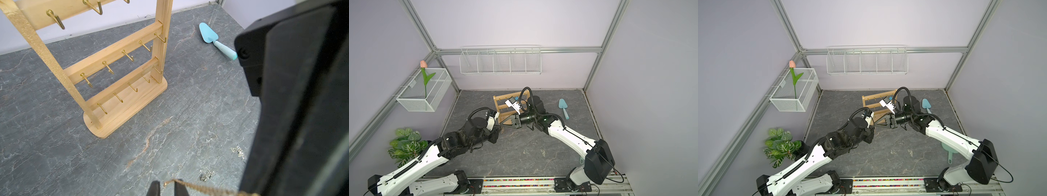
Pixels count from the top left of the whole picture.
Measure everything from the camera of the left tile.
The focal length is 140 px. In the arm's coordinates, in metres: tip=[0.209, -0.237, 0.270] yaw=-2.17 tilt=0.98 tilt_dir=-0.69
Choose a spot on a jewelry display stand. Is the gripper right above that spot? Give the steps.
Jewelry display stand: at (113, 53)
Where the gripper would land: (149, 191)
Gap right in the image ≈ -0.080 m
Gap up in the image ≈ 0.195 m
Image right, in the arm's axes = (cos(yaw), sin(yaw)) = (cos(-2.17), sin(-2.17)) = (-0.564, -0.826)
Image up, in the arm's axes = (-sin(yaw), cos(yaw)) = (0.826, -0.564)
Move = gap right × image right + gap up × image up = -0.080 × (-0.564, -0.826) + 0.195 × (0.826, -0.564) = (0.206, -0.044) m
Goal = tip + move = (0.209, -0.237) + (0.206, -0.044) = (0.415, -0.281) m
Length of the move = √(0.206² + (-0.044)²) = 0.211 m
Lined up (within 0.02 m)? 0.211 ≥ 0.02, so no
